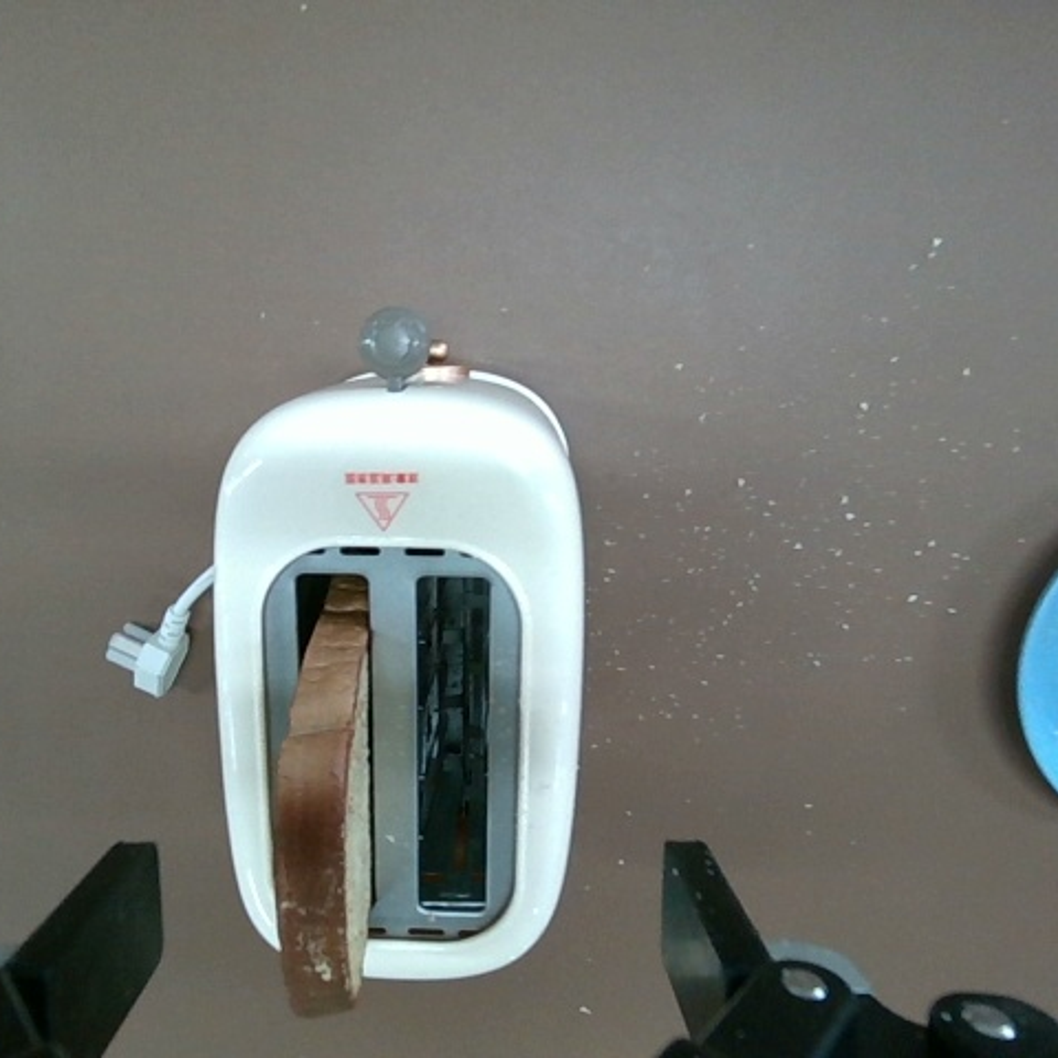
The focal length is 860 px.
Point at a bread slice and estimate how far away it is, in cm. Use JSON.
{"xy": [320, 783], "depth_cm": 22.9}
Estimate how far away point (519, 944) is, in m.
0.310
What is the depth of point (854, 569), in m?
0.442
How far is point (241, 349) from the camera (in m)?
0.432
